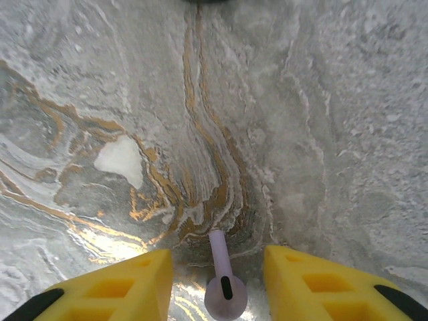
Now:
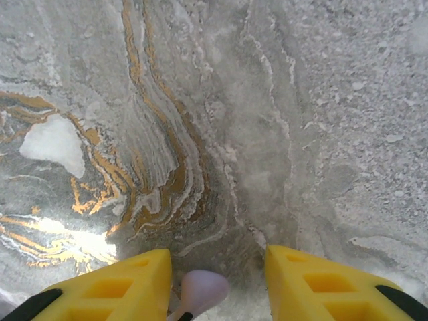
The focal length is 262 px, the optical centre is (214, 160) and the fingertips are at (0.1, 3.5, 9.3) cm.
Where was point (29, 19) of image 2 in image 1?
[112, 62]
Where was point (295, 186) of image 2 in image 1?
[329, 209]
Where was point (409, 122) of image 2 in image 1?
out of view
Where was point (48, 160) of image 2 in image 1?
[114, 172]
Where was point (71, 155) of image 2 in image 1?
[133, 169]
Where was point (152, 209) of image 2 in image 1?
[196, 221]
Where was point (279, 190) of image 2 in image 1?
[313, 212]
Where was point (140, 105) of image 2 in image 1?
[192, 130]
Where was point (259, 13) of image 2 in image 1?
[298, 54]
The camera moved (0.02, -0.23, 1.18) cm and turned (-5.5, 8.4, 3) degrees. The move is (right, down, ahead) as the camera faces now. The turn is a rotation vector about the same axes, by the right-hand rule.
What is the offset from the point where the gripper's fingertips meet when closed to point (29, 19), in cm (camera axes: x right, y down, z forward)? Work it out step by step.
Same point in image 1: (112, 62)
Lens distortion: small
With the camera's turn undone = (112, 62) rotated by (5.5, -8.4, -3) degrees = (52, 31)
Parallax in x = 52 - 29 = 23 px
Pixels from centre = 52 - 214 = -162 px
Depth = (focal length * move right - pixels from centre * move ahead) / parallax = (262 * 0.02 - (-162) * 1.18) / 23 = (5.24 - (-191.16)) / 23 = 196.4 / 23 = 8.5 cm
Right of the camera = (x - centre x) * depth / focal length = (29 - 214) * 8.5 / 262 = -6.0 cm
Down from the camera = (y - centre y) * depth / focal length = (19 - 160) * 8.5 / 262 = -4.6 cm
From the fingertips = (right, down, depth) - fingertips = (-6.0, -4.6, 8.5) - (0.1, 3.5, 9.3) = (-6.1, -8.1, -0.8) cm
Between the fingers? no
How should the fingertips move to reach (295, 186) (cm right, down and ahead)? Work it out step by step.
Same point in image 1: (329, 209)
Lens distortion: small
With the camera's turn undone = (329, 209) rotated by (5.5, -8.4, -3) degrees = (286, 177)
Parallax in x = 286 - 295 = -9 px, too small to triangulate
Depth by eye: about 9.2 cm
Right of the camera = (x - centre x) * depth / focal length = (295 - 214) * 9.2 / 262 = 2.8 cm
Down from the camera = (y - centre y) * depth / focal length = (186 - 160) * 9.2 / 262 = 0.9 cm
From the fingertips = (right, down, depth) - fingertips = (2.8, 0.9, 9.2) - (0.1, 3.5, 9.3) = (2.7, -2.6, -0.1) cm
Between the fingers? no
